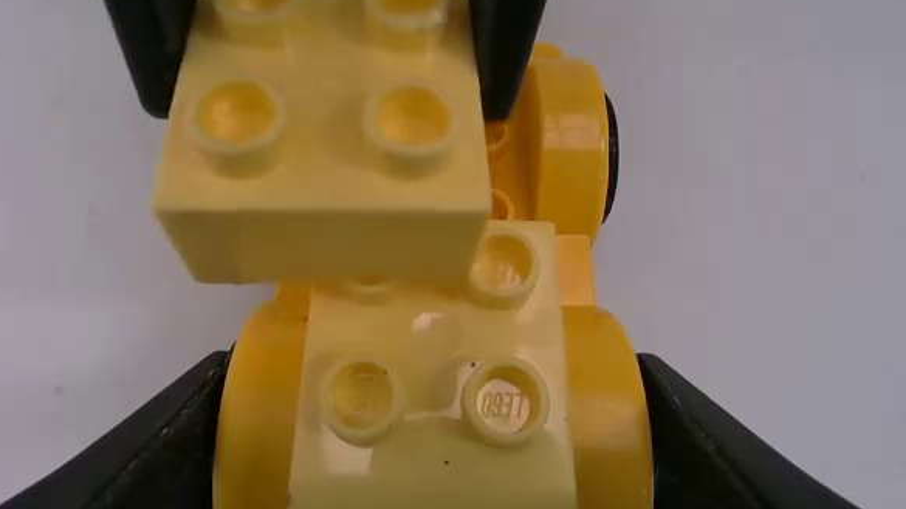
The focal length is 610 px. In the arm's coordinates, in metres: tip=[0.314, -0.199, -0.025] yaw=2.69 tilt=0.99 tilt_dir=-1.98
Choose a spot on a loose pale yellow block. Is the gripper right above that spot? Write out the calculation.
Loose pale yellow block: pixel (327, 195)
Where the gripper would land: (426, 389)
Error right in the image ≈ -0.007 m
Error up in the image ≈ 0.009 m
Image right, in the arm's axes = (cos(yaw), sin(yaw)) = (cos(2.69), sin(2.69)) = (-0.900, 0.436)
Image up, in the arm's axes = (-sin(yaw), cos(yaw)) = (-0.436, -0.900)
Move = error right * image right + error up * image up = -0.007 * (-0.900, 0.436) + 0.009 * (-0.436, -0.900) = (0.002, -0.011) m
New position = tip + move = (0.314, -0.199) + (0.002, -0.011) = (0.316, -0.210) m
Distance to move = sqrt(0.002^2 + (-0.011)^2) = 0.011 m
Lined up (within 0.02 m)? 0.011 < 0.02, so yes
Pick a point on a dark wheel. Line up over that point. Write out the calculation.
Dark wheel: pixel (612, 163)
Where the gripper would land: (426, 389)
Error right in the image ≈ 0.033 m
Error up in the image ≈ 0.035 m
Image right, in the arm's axes = (cos(yaw), sin(yaw)) = (cos(2.69), sin(2.69)) = (-0.900, 0.436)
Image up, in the arm's axes = (-sin(yaw), cos(yaw)) = (-0.436, -0.900)
Move = error right * image right + error up * image up = 0.033 * (-0.900, 0.436) + 0.035 * (-0.436, -0.900) = (-0.045, -0.017) m
New position = tip + move = (0.314, -0.199) + (-0.045, -0.017) = (0.269, -0.216) m
Distance to move = sqrt((-0.045)^2 + (-0.017)^2) = 0.048 m
Already lined up (within 0.02 m)? 0.048 >= 0.02, so no
